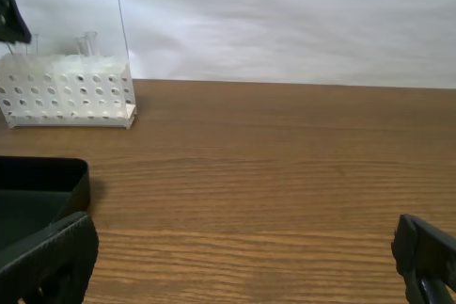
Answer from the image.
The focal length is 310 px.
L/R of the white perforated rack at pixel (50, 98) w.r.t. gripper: left
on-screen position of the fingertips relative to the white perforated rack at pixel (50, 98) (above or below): below
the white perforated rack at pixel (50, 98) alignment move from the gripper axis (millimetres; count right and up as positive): (-281, -83)
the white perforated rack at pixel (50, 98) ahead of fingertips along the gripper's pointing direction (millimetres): 330
